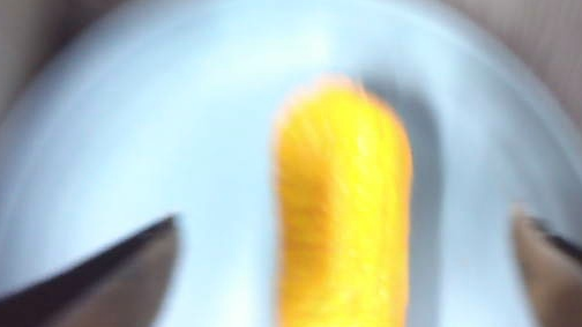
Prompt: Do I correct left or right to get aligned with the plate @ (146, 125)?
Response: left

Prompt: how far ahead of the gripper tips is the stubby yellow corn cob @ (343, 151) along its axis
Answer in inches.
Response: about 0.6 in

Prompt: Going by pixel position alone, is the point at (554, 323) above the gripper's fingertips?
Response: no

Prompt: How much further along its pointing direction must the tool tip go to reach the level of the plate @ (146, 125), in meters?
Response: about 0.057 m

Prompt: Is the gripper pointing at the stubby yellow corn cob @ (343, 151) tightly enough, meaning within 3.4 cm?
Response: yes

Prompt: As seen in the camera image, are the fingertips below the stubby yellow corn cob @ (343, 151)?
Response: yes

